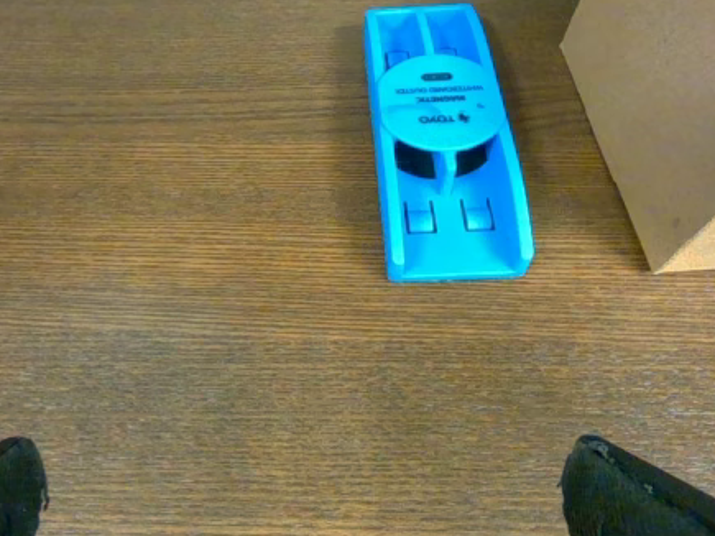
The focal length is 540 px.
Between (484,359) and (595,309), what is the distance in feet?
0.158

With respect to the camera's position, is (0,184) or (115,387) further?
(0,184)

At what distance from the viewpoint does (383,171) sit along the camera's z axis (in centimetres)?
20.1

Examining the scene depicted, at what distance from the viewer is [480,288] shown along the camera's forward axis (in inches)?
8.23

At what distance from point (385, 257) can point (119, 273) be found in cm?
10.6

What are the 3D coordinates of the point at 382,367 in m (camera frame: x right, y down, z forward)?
(0.008, 0.036, 0.192)

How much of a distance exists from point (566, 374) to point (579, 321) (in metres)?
0.022

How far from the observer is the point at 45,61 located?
26.3 centimetres

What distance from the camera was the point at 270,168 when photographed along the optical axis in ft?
0.767

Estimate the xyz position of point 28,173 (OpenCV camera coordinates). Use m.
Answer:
(-0.148, -0.043, 0.228)

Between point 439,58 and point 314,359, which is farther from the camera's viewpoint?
point 439,58

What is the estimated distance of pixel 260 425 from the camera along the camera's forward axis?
180 millimetres

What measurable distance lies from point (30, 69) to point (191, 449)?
0.216m

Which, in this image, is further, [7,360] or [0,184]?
[0,184]

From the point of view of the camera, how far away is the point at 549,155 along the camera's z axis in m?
0.243

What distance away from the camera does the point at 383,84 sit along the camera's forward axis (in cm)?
22.4

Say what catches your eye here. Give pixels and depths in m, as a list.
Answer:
- flat blue plastic case [444,138]: 0.210 m

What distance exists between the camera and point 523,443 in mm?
182
